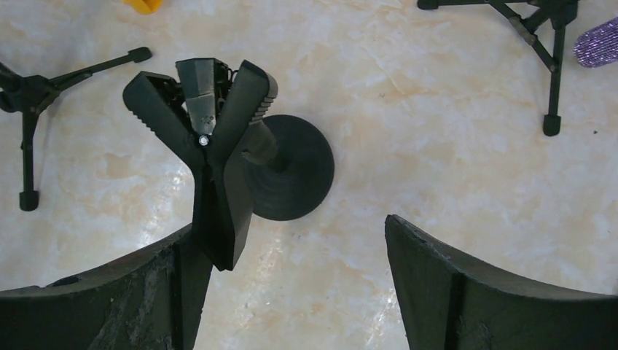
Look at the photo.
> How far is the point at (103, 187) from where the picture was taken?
The point at (103, 187) lies at roughly 34.0 centimeters from the camera.
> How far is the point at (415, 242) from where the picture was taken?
The point at (415, 242) lies at roughly 10.8 centimeters from the camera.
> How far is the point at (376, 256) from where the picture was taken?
The point at (376, 256) lies at roughly 32.2 centimeters from the camera.
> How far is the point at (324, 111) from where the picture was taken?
The point at (324, 111) lies at roughly 33.8 centimeters from the camera.
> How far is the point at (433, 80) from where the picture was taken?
The point at (433, 80) lies at roughly 33.6 centimeters from the camera.
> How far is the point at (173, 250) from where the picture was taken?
The point at (173, 250) lies at roughly 9.9 centimeters from the camera.
